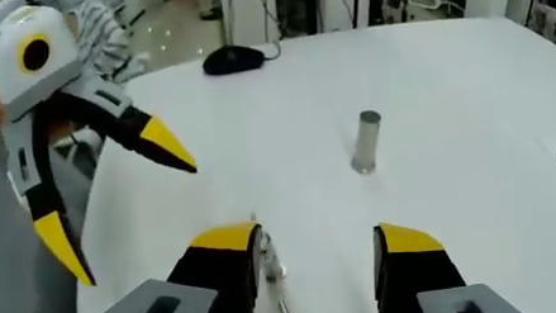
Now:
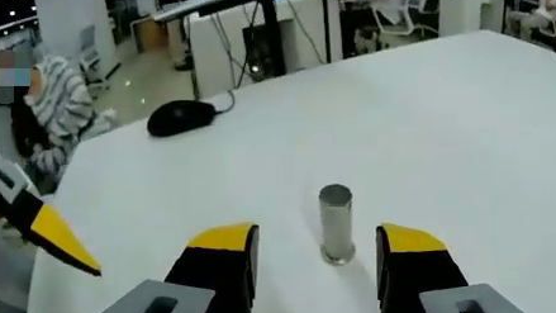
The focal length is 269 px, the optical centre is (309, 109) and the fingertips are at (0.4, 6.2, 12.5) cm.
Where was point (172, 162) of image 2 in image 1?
[225, 99]
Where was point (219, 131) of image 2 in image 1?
[266, 76]
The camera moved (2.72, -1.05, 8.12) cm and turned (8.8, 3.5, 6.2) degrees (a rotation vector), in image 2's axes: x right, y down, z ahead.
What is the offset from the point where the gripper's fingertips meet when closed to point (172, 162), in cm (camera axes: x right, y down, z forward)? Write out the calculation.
Match in image 1: (225, 99)
Lens distortion: too large to triangulate
Depth ≈ 29.2 cm
Right of the camera ≈ -16.6 cm
Down from the camera ≈ 6.5 cm
From the fingertips = (right, down, depth) − fingertips = (-16.6, 6.5, 29.2) − (0.4, 6.2, 12.5) = (-17.0, 0.3, 16.7) cm
Between the fingers? no
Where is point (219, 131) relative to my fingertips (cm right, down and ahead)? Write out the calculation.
Match in image 1: (266, 76)
Lens distortion: too large to triangulate
Depth ≈ 35.1 cm
Right of the camera ≈ -12.2 cm
Down from the camera ≈ 3.0 cm
From the fingertips = (right, down, depth) − fingertips = (-12.2, 3.0, 35.1) − (0.4, 6.2, 12.5) = (-12.6, -3.2, 22.6) cm
Between the fingers? no
